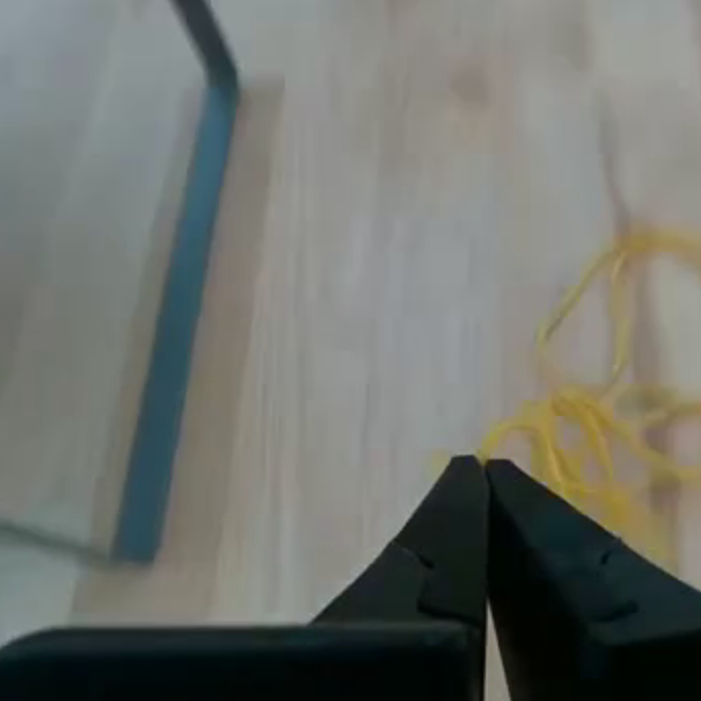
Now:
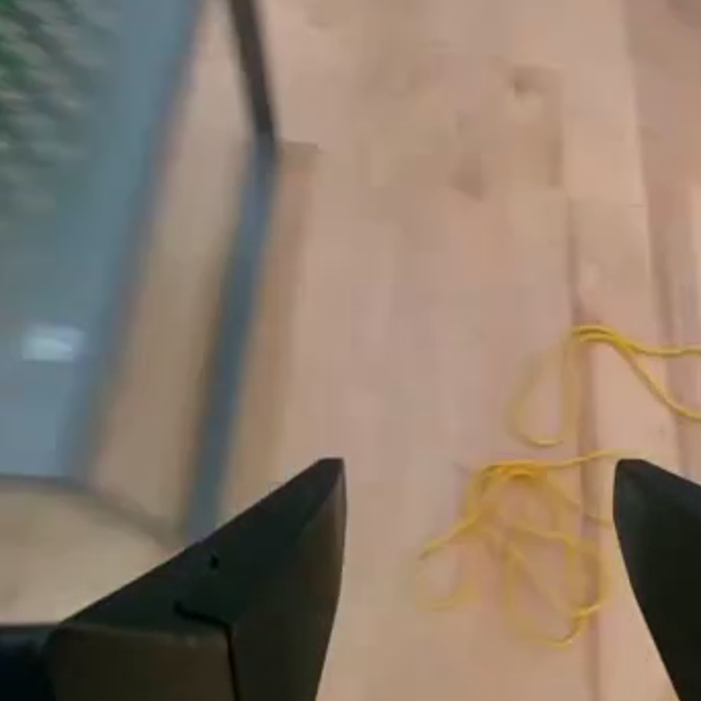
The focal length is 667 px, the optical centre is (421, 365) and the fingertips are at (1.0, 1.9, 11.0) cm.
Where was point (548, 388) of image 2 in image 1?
[588, 316]
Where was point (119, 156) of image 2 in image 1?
out of view
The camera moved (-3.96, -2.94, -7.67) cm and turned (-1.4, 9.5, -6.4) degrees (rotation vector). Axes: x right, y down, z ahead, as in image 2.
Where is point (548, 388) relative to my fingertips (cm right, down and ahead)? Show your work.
In image 1: (588, 316)
Lens distortion: small
Without the rotation = (588, 316) rotated by (1.4, -9.5, 6.4) degrees = (480, 314)
Parallax in y = 314 − 388 = -74 px
Pixels from centre = 314 − 365 = -51 px
Depth = (focal length × move down − pixels from centre × move ahead) / parallax = (667 × (-2.94) − (-51) × (-7.67)) / (-74) = (-1960.98 − 391.17) / (-74) = -2352.15 / (-74) = 31.8 cm
Right of the camera = (x − centre x) × depth / focal length = (548 − 421) × 31.8 / 667 = 6.1 cm
Down from the camera = (y − centre y) × depth / focal length = (388 − 365) × 31.8 / 667 = 1.1 cm
From the fingertips = (right, down, depth) − fingertips = (6.1, 1.1, 31.8) − (1.0, 1.9, 11.0) = (5.1, -0.8, 20.8) cm
Is that point where the fingertips would close? no
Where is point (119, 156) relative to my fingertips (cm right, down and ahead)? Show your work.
In image 1: out of view, so can't triangulate
Depth by eye ≈ 16.0 cm
Right of the camera = (x − centre x) × depth / focal length = (119 − 421) × 16.0 / 667 = -7.2 cm
Down from the camera = (y − centre y) × depth / focal length = (156 − 365) × 16.0 / 667 = -5.0 cm
From the fingertips = (right, down, depth) − fingertips = (-7.2, -5.0, 16.0) − (1.0, 1.9, 11.0) = (-8.2, -6.9, 5.0) cm
Is that point where the fingertips would close? no
